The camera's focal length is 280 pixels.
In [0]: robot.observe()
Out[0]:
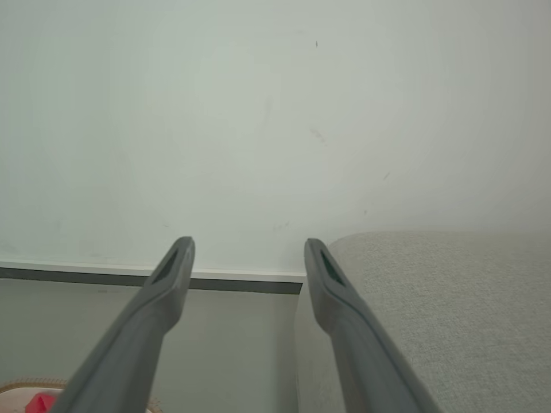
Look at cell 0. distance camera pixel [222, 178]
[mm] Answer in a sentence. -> Its depth is about 637mm.
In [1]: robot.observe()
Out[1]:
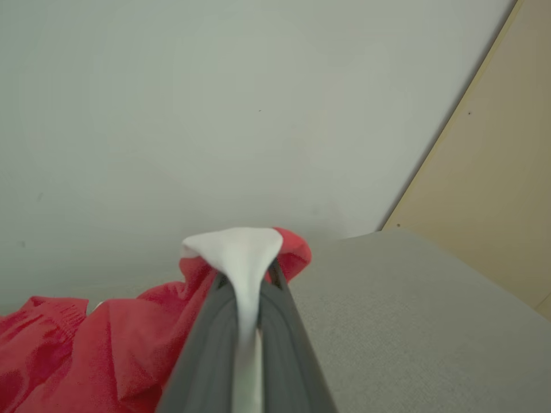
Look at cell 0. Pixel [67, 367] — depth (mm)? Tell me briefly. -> About 525mm.
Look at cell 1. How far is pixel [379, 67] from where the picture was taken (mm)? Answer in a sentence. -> The depth is 558mm.
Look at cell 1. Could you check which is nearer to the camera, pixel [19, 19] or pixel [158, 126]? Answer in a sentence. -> That's pixel [19, 19].
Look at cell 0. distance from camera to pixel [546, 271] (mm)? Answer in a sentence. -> It's about 318mm away.
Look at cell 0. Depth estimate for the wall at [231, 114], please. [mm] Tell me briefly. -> About 581mm from the camera.
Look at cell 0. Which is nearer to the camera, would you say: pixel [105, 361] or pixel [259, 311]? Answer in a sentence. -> I'd say pixel [105, 361].
